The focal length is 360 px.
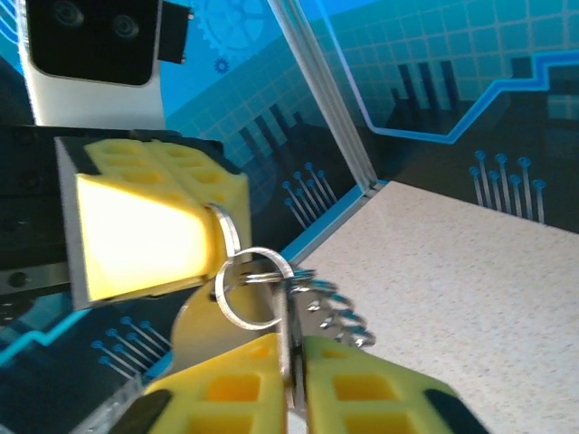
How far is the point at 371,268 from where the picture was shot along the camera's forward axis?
0.700 meters

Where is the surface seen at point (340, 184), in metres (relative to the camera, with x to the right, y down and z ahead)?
(0.130, -0.093, 0.926)

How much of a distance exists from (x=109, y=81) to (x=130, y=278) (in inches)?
3.50

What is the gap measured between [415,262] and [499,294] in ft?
0.501

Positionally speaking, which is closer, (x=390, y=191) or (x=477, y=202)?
(x=477, y=202)

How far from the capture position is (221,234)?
87 mm

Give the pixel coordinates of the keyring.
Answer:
[246, 289]

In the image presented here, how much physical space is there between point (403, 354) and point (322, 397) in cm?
53.7

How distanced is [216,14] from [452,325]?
68.2 centimetres

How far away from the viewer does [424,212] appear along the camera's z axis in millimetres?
741

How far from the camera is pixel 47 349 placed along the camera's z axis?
0.694 metres

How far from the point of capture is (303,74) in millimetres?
782

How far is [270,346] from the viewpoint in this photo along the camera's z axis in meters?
0.082

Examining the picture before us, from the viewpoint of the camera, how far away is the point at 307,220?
0.910 metres

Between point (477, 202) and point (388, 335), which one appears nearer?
point (388, 335)

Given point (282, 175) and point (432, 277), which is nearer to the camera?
point (432, 277)

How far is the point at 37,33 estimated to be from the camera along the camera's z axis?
0.117 meters

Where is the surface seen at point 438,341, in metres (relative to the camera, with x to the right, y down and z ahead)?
(0.222, 0.182, 0.530)
